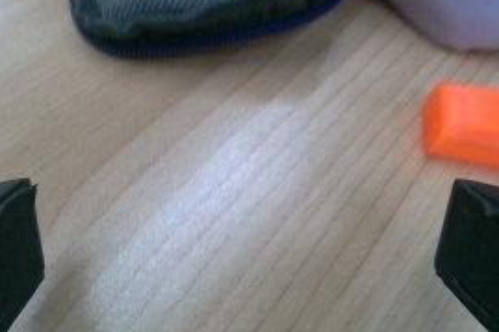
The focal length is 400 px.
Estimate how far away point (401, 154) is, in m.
0.129
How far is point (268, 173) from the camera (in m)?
0.124
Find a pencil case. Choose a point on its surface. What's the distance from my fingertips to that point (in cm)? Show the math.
Where the fingertips would meet: pixel (249, 205), depth ≈ 11.2 cm
Pencil case: pixel (143, 15), depth ≈ 12.8 cm
Ahead = object depth - fingertip depth = 12.8 - 11.2 = 1.6 cm
Right of the fingertips ≈ -3.2 cm
Down from the fingertips ≈ -6.0 cm
Straight-line distance = √(ahead² + right² + down²) = √(1.6² + (-3.2)² + (-6.0)²) = 7.0 cm
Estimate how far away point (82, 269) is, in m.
0.108
